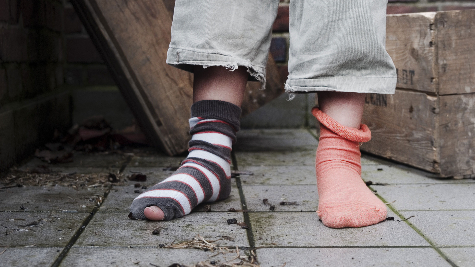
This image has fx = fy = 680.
Operator: In the real world, how long is the salmon sock cuff at (342, 128)?
Options: 17 centimeters | 9 centimeters
Robot: 9 centimeters
Operator: How long does the dark grey sock cuff at (217, 111) measure from end to end?
Options: 2 centimeters | 16 centimeters | 4 centimeters | 8 centimeters
Robot: 8 centimeters
Operator: Is the grey and white striped sock at (197, 164)'s width bigger than 6 centimeters?
Options: No | Yes
Robot: Yes
